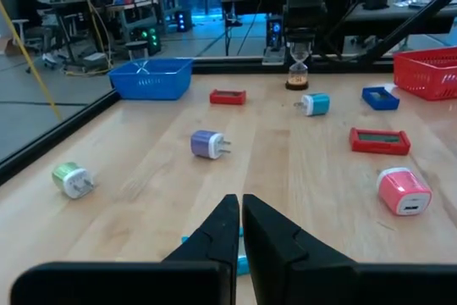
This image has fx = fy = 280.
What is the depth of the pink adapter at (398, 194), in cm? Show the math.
Actual size ≈ 3.6 cm
Endpoints: (387, 206), (416, 177)
Size in the image = √((416 − 387)² + (206 − 177)²) = 41 px
Depth = focal length × actual size ÷ size in the image = 280 × 3.6 ÷ 41 = 24.6 cm
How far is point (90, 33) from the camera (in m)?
3.952
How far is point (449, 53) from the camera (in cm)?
50.2
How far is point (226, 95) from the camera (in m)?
0.512
